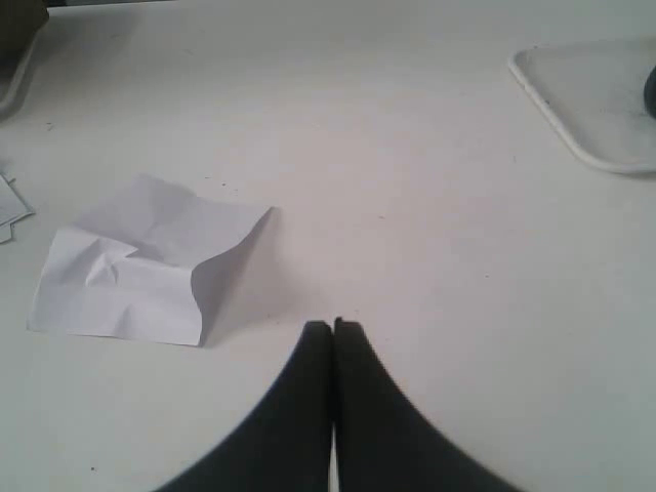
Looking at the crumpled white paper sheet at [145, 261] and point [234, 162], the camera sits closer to the crumpled white paper sheet at [145, 261].
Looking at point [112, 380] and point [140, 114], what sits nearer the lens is point [112, 380].
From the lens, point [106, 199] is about 14.2 in away.
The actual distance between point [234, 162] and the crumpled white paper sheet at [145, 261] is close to 5.0 in.
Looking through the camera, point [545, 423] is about 9.1 in away.
